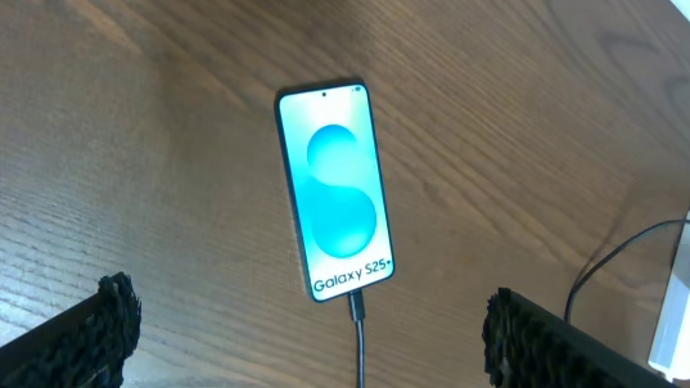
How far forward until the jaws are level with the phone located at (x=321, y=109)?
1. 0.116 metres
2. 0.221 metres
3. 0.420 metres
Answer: 2
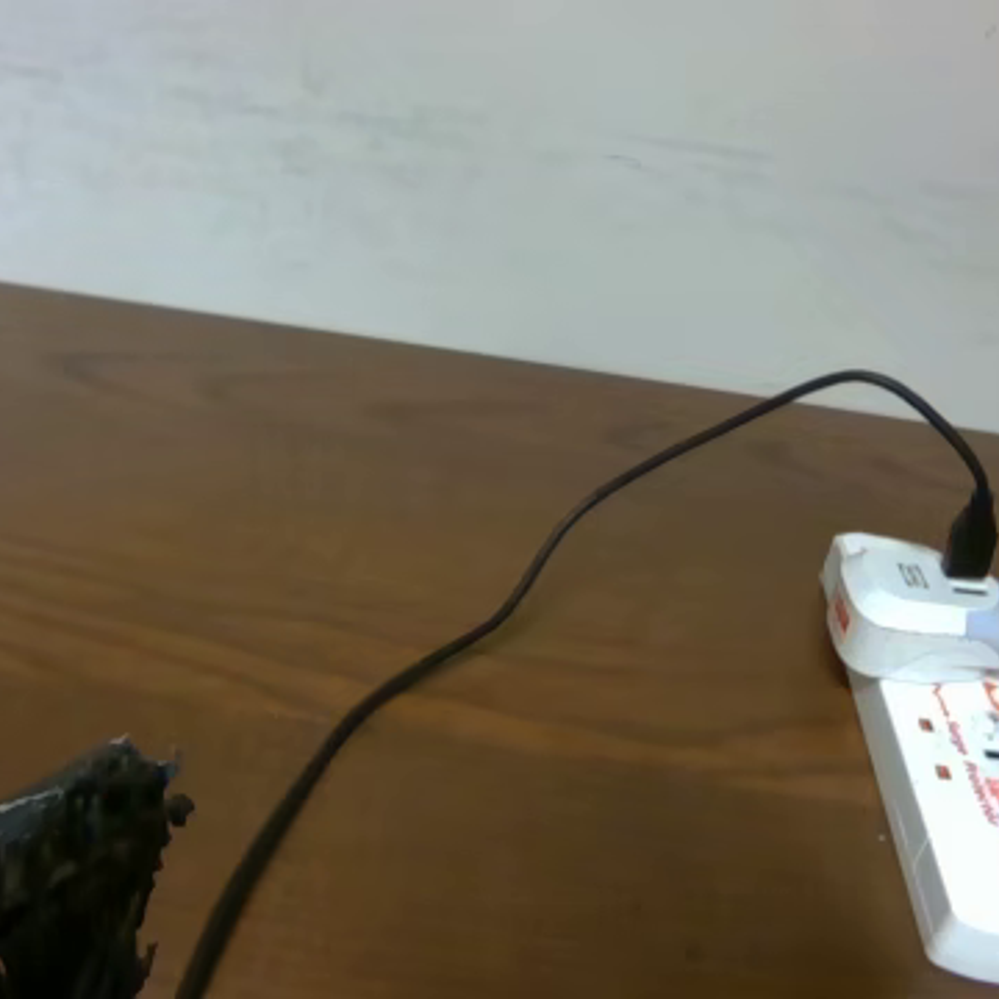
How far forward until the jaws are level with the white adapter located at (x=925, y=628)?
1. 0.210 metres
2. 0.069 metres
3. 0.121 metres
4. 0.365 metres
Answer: 1
